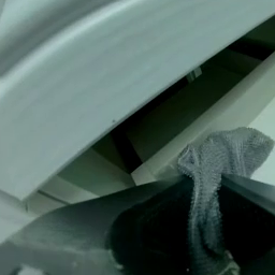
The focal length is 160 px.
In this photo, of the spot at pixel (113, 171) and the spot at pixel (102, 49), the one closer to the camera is the spot at pixel (102, 49).
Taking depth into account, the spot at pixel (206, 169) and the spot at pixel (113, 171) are 64 millimetres apart.
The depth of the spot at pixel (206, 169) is 100 millimetres.
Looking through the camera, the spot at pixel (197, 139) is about 128 millimetres away.
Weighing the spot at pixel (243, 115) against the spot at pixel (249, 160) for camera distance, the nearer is the spot at pixel (249, 160).
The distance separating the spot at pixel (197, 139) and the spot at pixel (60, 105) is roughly 110 millimetres.
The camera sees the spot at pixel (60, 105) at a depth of 42 millimetres.
